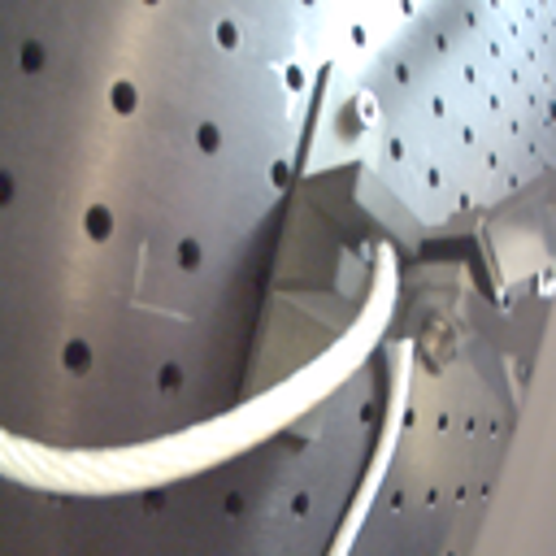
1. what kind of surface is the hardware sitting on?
a panel with rows of holes
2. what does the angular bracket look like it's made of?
metal
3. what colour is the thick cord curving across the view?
white
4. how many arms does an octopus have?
An octopus has eight arms.
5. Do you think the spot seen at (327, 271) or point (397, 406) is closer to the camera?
The spot seen at (327, 271)
